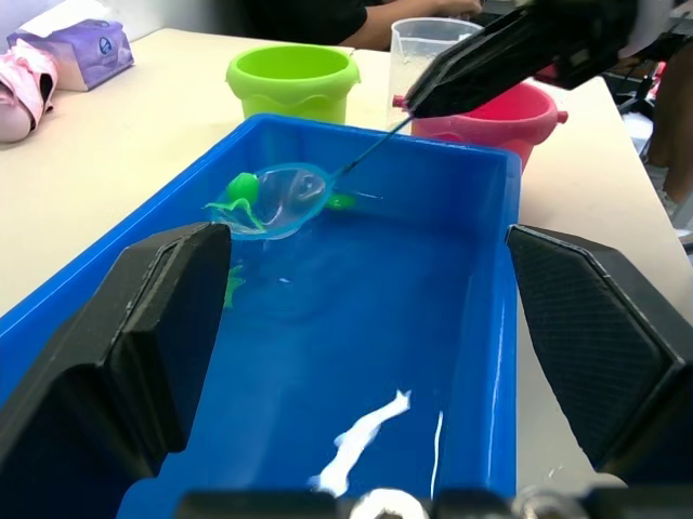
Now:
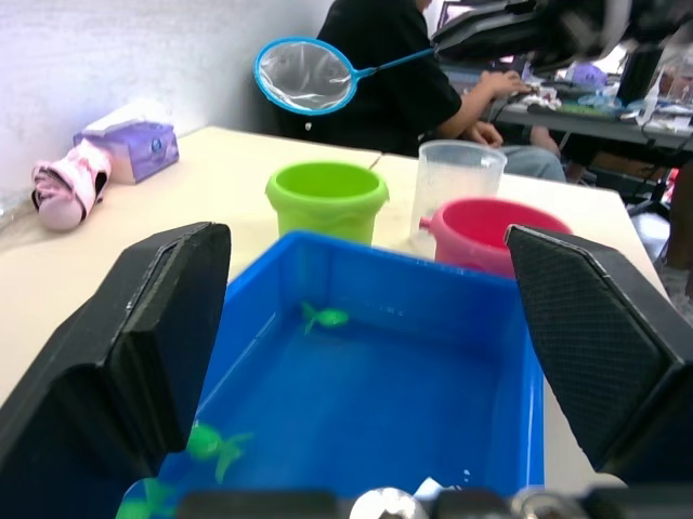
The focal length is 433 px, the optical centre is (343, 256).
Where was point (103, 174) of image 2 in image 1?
[47, 77]
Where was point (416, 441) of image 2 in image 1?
[396, 313]
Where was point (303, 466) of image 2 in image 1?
[284, 341]
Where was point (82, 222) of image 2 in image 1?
[32, 132]
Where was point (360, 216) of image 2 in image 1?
[329, 97]
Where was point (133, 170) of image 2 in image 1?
[83, 74]
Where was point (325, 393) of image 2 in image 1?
[303, 275]
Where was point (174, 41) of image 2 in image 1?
out of view
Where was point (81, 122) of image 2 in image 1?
[17, 22]
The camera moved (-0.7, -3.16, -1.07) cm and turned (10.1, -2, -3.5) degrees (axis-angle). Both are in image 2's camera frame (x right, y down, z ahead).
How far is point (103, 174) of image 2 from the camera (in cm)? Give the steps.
Match in image 1: (47, 77)
Lens distortion: small
Without the rotation = (47, 77) rotated by (-10.1, 2, 3.5) degrees = (93, 148)
Parallax in y = 148 − 174 = -26 px
Pixels from centre = 148 − 256 = -108 px
Depth = (focal length × move down − pixels from centre × move ahead) / parallax = (433 × (-3.16) − (-108) × (-1.07)) / (-26) = (-1368.28 − 115.56) / (-26) = -1483.84 / (-26) = 57.1 cm
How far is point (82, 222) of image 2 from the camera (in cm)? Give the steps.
Match in image 1: (32, 132)
Lens distortion: small
Without the rotation = (32, 132) rotated by (-10.1, 2, 3.5) degrees = (70, 196)
Parallax in y = 196 − 222 = -26 px
Pixels from centre = 196 − 256 = -60 px
Depth = (focal length × move down − pixels from centre × move ahead) / parallax = (433 × (-3.16) − (-60) × (-1.07)) / (-26) = (-1368.28 − 64.2) / (-26) = -1432.48 / (-26) = 55.1 cm
